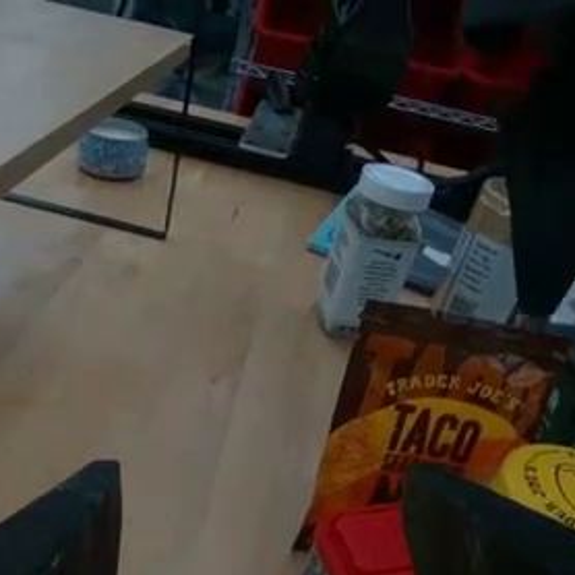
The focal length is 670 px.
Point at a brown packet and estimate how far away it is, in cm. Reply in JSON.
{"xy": [449, 379], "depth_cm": 25.3}
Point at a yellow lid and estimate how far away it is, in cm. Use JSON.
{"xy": [555, 476], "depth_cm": 20.2}
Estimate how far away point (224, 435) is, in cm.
35.7
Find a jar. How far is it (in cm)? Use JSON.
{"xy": [375, 249], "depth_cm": 41.2}
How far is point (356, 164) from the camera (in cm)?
67.1
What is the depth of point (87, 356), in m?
0.390
